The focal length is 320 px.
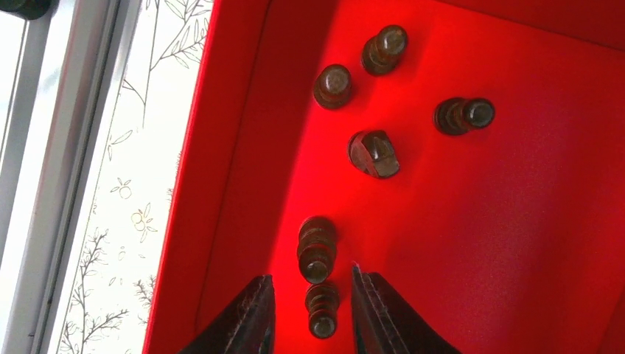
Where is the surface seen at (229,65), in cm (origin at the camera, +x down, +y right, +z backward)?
(-3.6, -2.7, -10.0)

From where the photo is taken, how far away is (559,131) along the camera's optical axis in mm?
134

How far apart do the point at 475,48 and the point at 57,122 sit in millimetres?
185

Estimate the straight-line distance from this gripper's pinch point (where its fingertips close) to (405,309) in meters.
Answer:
0.033

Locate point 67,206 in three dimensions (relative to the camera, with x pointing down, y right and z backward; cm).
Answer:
(1.3, -11.8, -15.0)

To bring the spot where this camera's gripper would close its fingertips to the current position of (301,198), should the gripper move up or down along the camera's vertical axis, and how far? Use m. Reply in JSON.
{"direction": "up", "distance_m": 0.026}

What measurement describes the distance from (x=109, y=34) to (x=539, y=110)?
189 millimetres

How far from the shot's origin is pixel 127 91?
139 mm

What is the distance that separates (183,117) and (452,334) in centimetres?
15.8

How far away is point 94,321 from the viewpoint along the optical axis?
6.04 inches

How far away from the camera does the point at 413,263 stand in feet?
0.467

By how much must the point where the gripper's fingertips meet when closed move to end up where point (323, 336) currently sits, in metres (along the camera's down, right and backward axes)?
(0.025, 0.002, -0.024)

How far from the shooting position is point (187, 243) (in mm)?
102

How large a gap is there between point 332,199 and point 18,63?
148 mm

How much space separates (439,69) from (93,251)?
0.178m

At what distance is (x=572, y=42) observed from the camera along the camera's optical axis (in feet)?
0.424

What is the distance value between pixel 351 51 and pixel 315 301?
0.344 feet

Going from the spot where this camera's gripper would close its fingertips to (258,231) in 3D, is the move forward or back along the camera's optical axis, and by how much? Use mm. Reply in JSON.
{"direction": "forward", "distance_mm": 47}

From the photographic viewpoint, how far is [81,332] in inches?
6.07

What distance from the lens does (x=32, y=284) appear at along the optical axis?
152 millimetres

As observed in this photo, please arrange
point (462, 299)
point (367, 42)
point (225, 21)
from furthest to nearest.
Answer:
point (462, 299) → point (367, 42) → point (225, 21)

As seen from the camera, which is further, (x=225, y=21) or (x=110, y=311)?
(x=110, y=311)

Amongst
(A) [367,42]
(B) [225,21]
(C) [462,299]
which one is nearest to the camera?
(B) [225,21]

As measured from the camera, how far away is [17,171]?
143 mm

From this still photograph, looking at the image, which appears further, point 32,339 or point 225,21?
point 32,339

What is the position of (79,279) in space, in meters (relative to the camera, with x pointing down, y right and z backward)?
(0.048, -0.113, -0.151)

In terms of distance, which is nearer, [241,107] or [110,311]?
[241,107]
